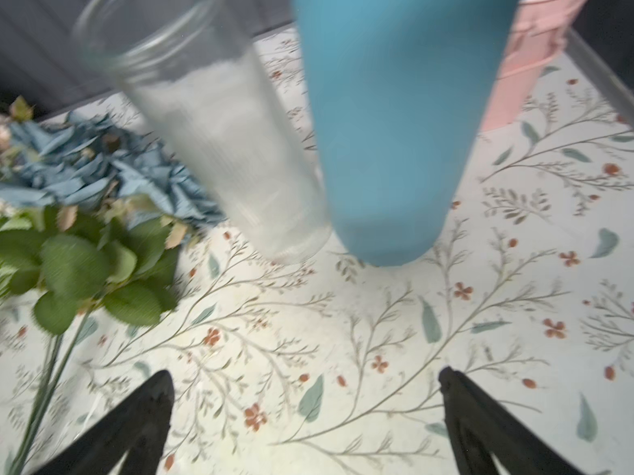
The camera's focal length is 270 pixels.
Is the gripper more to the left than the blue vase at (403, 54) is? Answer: Yes
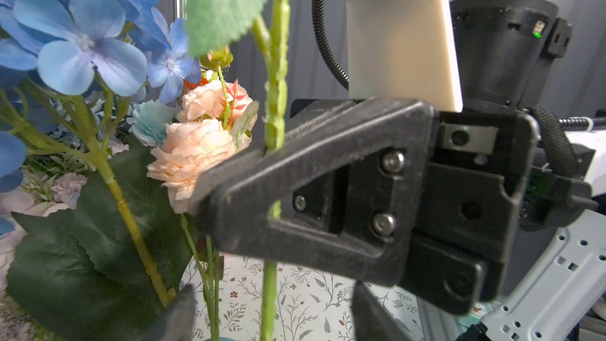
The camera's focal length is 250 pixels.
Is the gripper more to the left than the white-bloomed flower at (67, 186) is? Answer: No
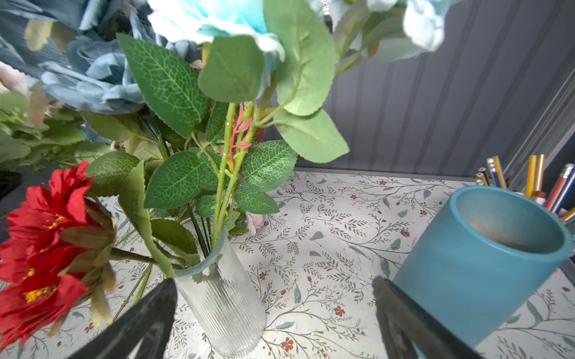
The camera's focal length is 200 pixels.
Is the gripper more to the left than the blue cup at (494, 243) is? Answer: Yes
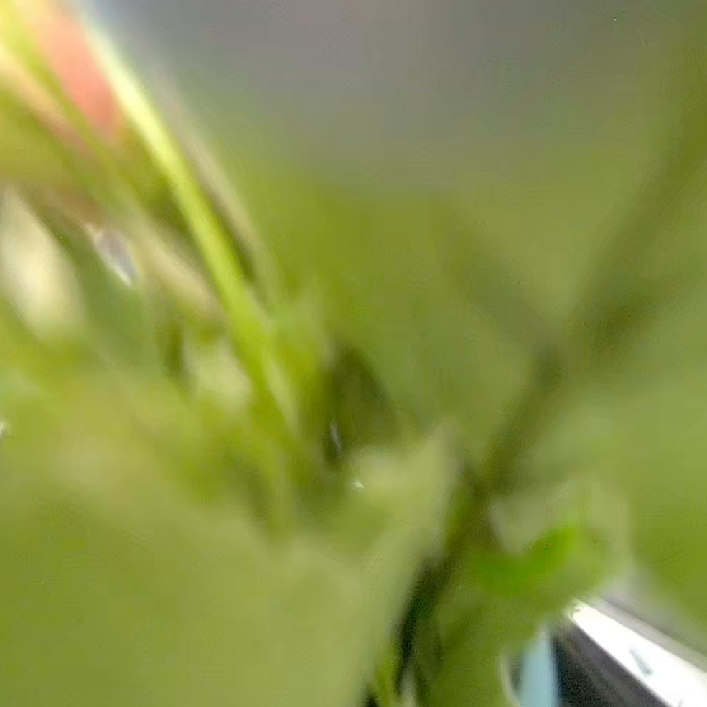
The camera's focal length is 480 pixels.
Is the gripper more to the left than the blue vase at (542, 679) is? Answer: Yes
